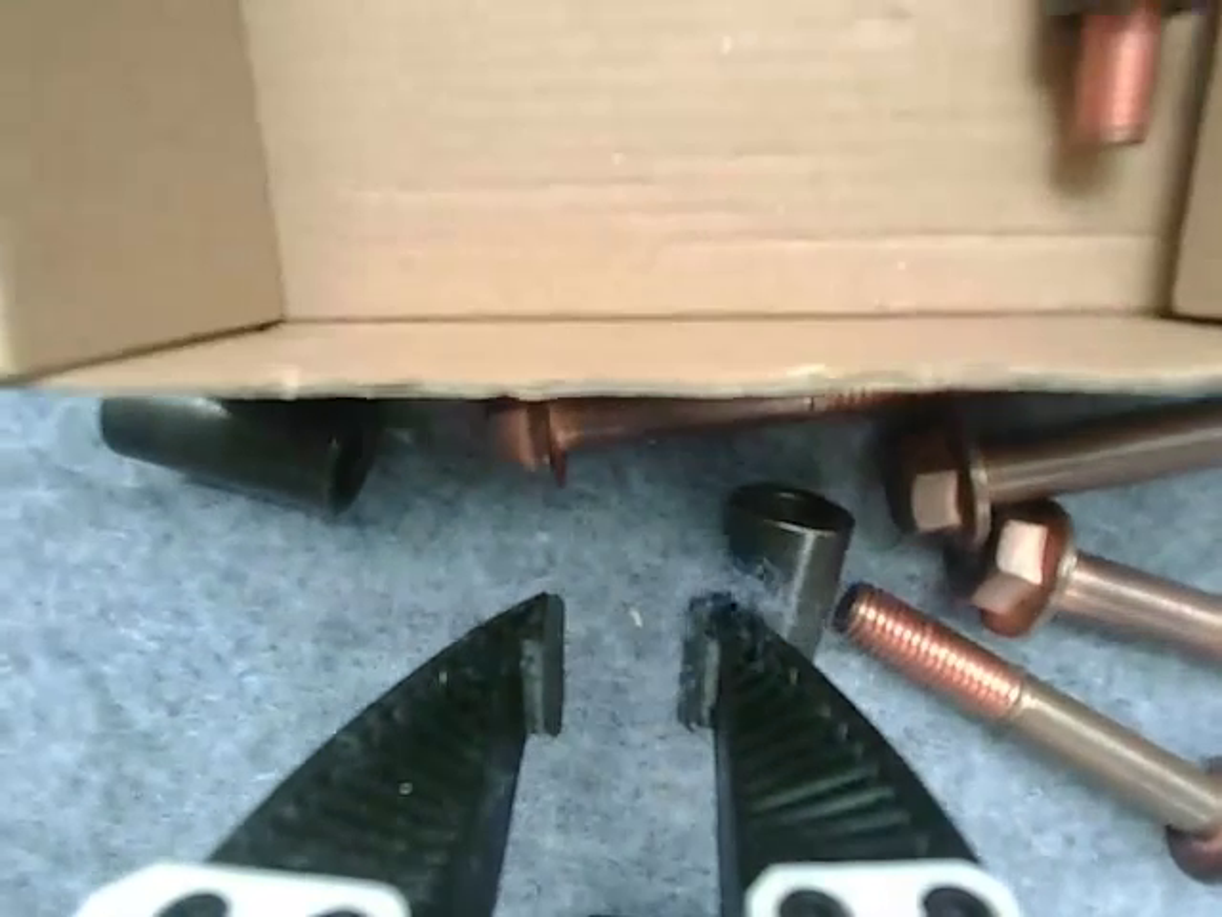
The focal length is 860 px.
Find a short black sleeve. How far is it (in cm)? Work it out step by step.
Location: (787, 551)
Endpoints: (731, 555), (839, 581)
Size in the image = sqrt((839 - 731)^2 + (581 - 555)^2) = 111 px
Physical size: about 1.6 cm
Depth = focal length * physical size / size in the image = 860 * 1.6 / 111 = 12.4 cm
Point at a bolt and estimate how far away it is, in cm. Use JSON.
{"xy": [1108, 79], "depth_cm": 10.2}
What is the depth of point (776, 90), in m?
0.115
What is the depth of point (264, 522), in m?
0.139
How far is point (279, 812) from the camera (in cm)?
8.2
